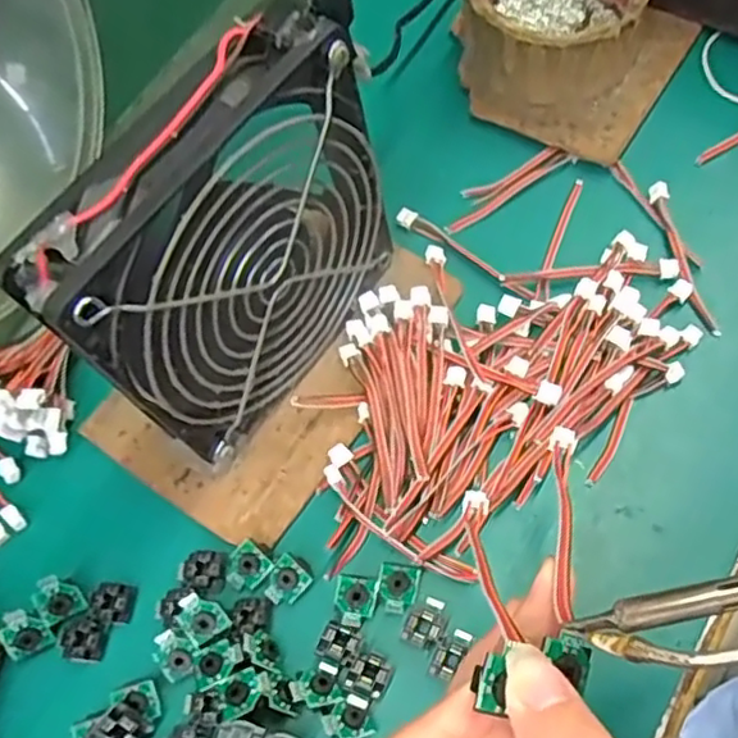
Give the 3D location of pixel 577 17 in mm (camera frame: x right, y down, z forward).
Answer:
(103, -168, 371)

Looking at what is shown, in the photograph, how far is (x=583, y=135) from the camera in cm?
34.8

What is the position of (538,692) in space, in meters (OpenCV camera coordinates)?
(0.039, 0.075, 0.162)

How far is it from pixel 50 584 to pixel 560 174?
0.895 ft

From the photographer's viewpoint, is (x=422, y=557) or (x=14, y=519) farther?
(x=14, y=519)

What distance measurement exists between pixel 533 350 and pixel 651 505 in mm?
79

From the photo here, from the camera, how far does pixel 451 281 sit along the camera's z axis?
331mm

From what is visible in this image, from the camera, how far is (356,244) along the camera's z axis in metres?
0.302

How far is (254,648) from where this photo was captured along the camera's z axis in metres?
0.263

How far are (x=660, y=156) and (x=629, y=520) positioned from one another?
0.570 feet

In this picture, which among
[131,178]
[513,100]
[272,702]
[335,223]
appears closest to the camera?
[131,178]

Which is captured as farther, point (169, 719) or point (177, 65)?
point (177, 65)

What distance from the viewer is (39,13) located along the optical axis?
332mm

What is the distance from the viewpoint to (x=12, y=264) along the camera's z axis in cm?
21.3

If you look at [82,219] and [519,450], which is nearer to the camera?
[82,219]

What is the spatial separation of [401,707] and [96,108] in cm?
28.6

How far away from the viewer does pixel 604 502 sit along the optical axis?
28.0cm

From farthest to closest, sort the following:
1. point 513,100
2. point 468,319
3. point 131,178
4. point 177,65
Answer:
point 177,65 > point 513,100 > point 468,319 > point 131,178

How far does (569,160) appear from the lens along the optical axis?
0.349 m

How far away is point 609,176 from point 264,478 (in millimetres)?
205

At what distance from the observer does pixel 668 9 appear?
378 millimetres

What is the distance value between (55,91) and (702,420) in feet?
0.994

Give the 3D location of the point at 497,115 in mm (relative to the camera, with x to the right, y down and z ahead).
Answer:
(63, -117, 361)
